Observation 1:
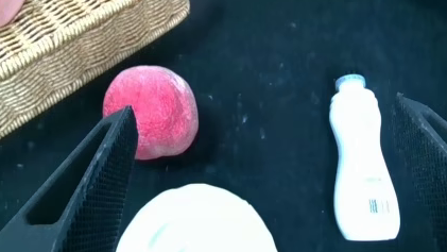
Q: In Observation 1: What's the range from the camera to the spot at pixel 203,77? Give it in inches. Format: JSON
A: {"value_in": 12.0}
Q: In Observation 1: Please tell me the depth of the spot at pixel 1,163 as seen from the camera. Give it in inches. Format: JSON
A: {"value_in": 10.2}
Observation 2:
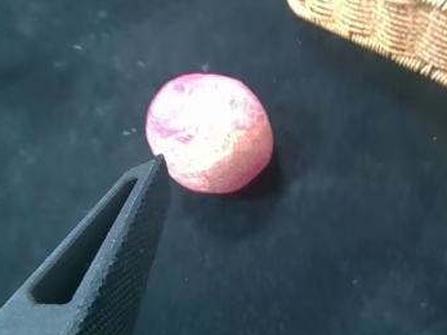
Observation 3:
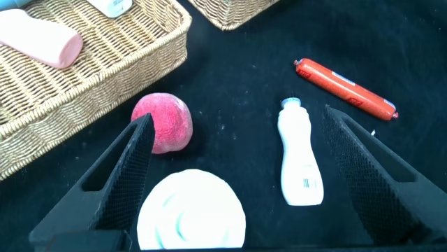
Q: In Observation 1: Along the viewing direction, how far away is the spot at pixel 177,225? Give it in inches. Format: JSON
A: {"value_in": 9.0}
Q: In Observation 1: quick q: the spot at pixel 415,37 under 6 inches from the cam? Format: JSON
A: {"value": false}
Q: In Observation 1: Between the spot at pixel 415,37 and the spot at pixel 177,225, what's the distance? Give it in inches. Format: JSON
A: {"value_in": 12.5}
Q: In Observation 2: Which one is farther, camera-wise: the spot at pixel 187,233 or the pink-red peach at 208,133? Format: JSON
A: {"value": "spot at pixel 187,233"}
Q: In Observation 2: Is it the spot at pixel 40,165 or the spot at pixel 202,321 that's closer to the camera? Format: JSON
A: {"value": "spot at pixel 202,321"}
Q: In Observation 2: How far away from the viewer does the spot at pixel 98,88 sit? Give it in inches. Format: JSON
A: {"value_in": 13.7}
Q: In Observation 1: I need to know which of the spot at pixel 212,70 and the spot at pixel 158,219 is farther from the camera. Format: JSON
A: {"value": "spot at pixel 212,70"}
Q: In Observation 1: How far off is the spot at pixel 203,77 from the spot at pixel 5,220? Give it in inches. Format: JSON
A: {"value_in": 7.3}
